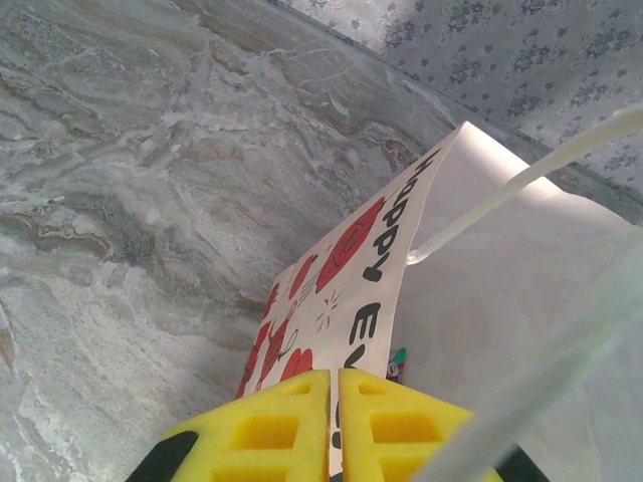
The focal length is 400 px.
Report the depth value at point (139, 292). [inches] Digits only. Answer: 13.0
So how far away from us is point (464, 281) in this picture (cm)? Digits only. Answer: 27.6
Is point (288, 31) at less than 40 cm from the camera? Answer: No
